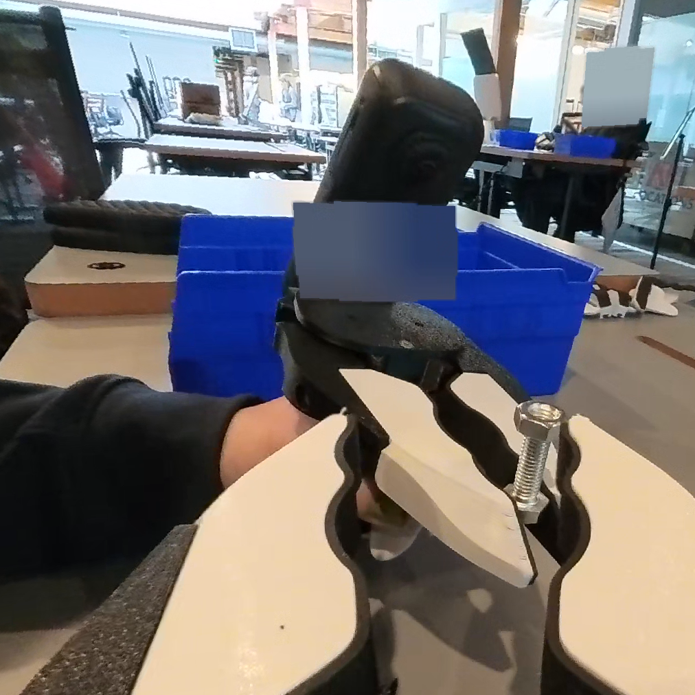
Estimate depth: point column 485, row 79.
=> Depth: 3.572 m.
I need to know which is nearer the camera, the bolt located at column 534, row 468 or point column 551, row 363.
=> The bolt located at column 534, row 468, by the look of it.
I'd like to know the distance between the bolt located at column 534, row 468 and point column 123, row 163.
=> About 3.726 m.
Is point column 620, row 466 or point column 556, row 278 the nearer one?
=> I'd say point column 620, row 466.
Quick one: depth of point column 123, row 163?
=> Roughly 3.554 m from the viewpoint.
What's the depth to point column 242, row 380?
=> About 0.378 m.
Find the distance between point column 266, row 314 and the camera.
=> I'd say 0.361 m.
